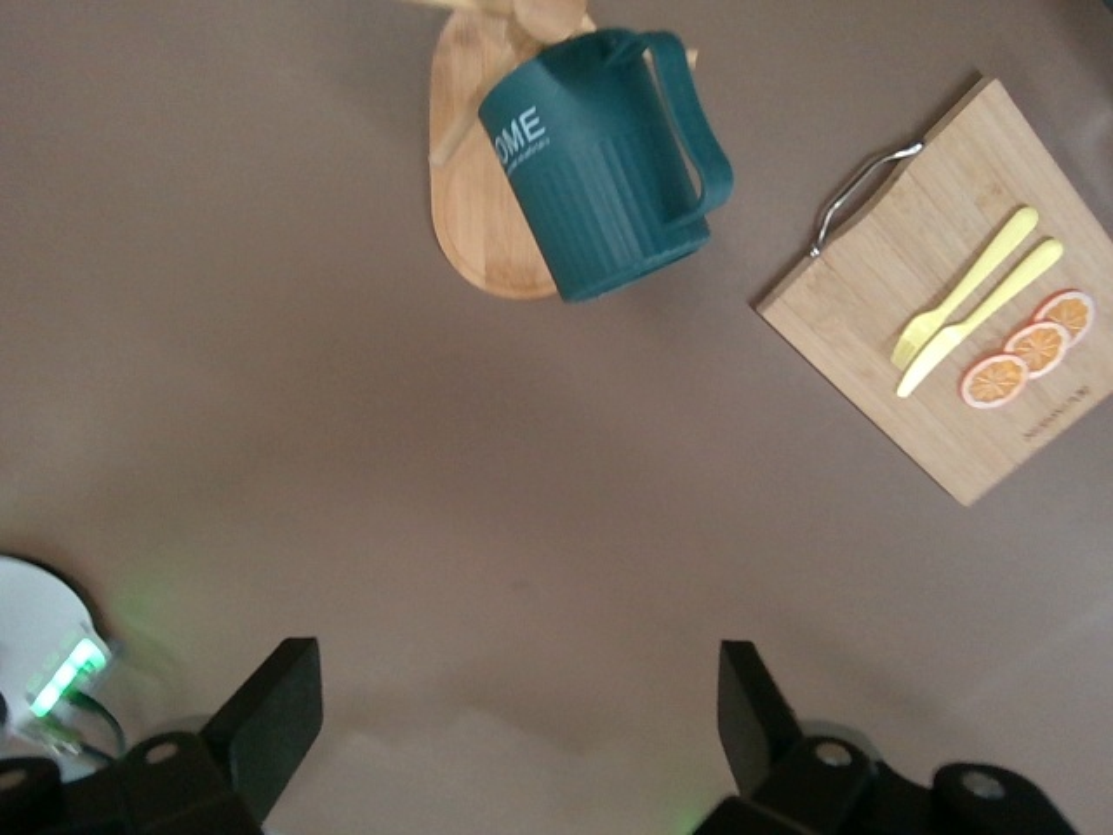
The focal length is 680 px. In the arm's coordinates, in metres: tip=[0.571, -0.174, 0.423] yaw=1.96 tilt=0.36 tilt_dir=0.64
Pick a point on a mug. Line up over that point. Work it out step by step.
Mug: pixel (593, 129)
Going straight down, the gripper lands at: (498, 283)
Gap right in the picture ≈ 0.044 m
Gap up in the picture ≈ 0.119 m
Picture right, in the arm's axes = (cos(yaw), sin(yaw)) = (cos(1.96), sin(1.96)) = (-0.379, 0.925)
Picture up, in the arm's axes = (-sin(yaw), cos(yaw)) = (-0.925, -0.379)
Move = gap right * picture right + gap up * picture up = 0.044 * (-0.379, 0.925) + 0.119 * (-0.925, -0.379) = (-0.127, -0.004) m
Goal = tip + move = (0.571, -0.174) + (-0.127, -0.004) = (0.444, -0.178) m
Distance to move = sqrt((-0.127)^2 + (-0.004)^2) = 0.127 m
Lined up before the move (within 0.02 m)? 0.127 >= 0.02, so no
